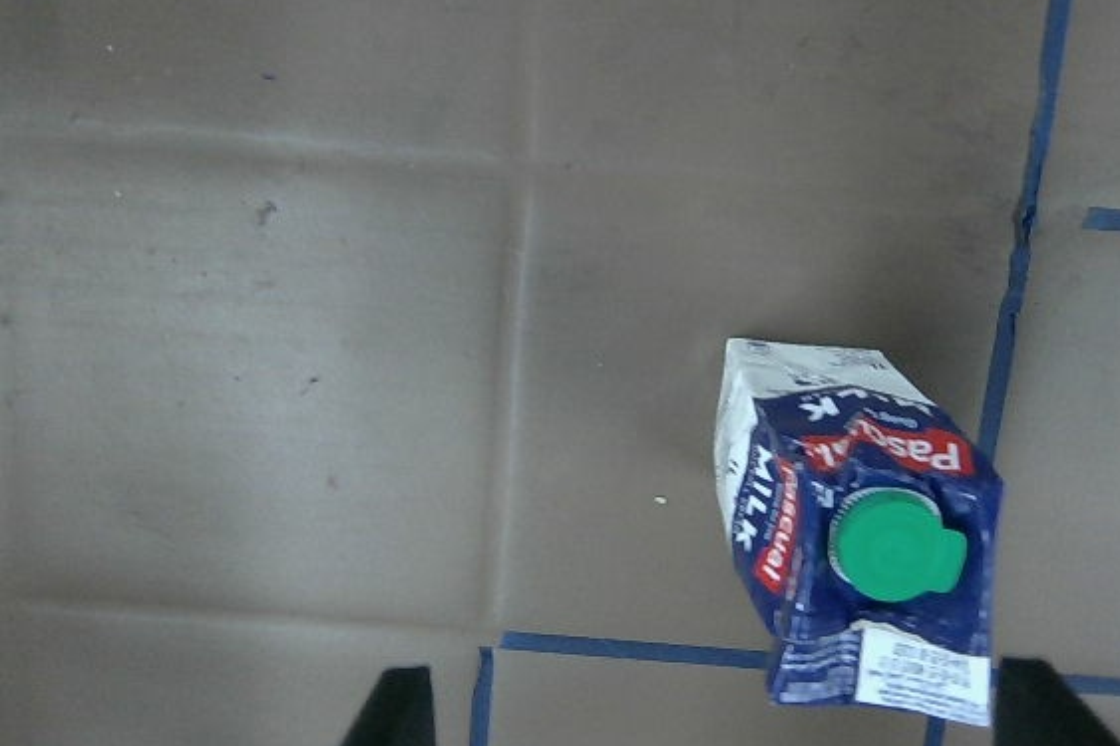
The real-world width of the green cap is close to 1.5 inches.
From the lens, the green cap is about 10.2 inches away.
